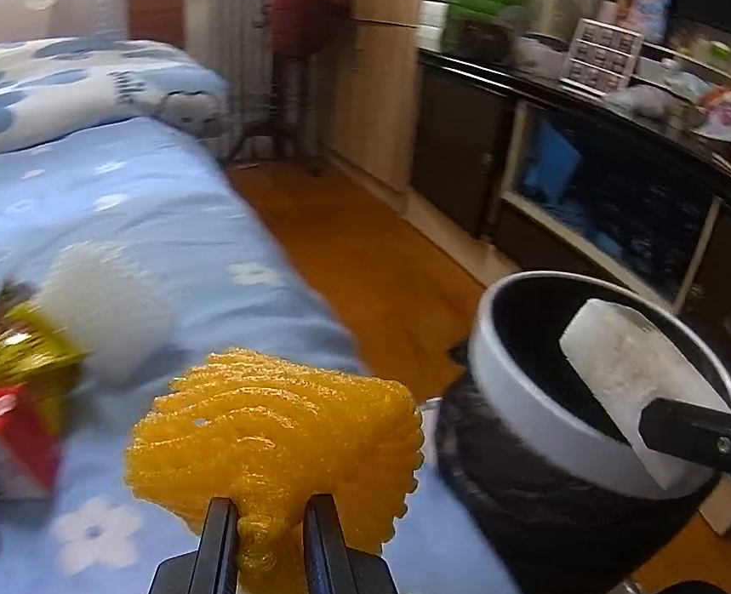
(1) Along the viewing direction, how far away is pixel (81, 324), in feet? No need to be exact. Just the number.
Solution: 1
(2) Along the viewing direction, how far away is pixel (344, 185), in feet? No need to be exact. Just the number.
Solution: 7
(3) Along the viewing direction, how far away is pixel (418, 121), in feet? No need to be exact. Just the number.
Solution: 6
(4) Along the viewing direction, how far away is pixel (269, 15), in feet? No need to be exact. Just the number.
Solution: 6
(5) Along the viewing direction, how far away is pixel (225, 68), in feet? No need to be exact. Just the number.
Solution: 7
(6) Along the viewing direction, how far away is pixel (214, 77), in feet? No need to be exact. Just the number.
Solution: 4
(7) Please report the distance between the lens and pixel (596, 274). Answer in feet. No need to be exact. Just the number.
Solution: 4
